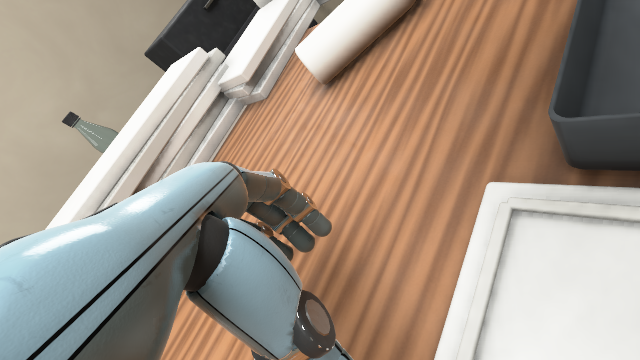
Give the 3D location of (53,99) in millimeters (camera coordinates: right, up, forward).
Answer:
(-1281, 387, 1592)

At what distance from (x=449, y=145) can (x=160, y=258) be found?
0.830 feet

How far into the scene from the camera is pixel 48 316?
2.04 inches

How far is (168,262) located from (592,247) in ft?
0.634

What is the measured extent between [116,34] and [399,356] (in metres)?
2.097

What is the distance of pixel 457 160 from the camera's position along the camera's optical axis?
0.867ft

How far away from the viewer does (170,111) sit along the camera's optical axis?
23.69 inches

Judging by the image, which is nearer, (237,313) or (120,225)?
(120,225)

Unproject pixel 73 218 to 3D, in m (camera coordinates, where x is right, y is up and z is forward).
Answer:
(-0.390, -0.061, 0.524)

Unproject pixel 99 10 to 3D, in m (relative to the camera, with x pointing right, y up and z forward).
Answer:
(-1.128, 0.867, 1.695)

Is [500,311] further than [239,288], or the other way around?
[500,311]

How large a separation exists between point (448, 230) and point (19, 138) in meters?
1.965

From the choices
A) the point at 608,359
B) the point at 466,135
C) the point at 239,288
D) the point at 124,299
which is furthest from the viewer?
the point at 466,135

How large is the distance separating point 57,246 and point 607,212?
0.218m

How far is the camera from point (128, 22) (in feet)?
5.842

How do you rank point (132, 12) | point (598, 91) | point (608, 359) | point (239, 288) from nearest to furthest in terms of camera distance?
1. point (239, 288)
2. point (608, 359)
3. point (598, 91)
4. point (132, 12)

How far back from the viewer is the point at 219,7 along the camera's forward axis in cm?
132.5

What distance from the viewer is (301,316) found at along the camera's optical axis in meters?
0.112

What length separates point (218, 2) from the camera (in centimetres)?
132.2

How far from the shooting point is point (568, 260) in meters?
0.169

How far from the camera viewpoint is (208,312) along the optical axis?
0.104 m

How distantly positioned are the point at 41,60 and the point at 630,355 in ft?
6.949

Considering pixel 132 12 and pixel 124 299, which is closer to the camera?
pixel 124 299
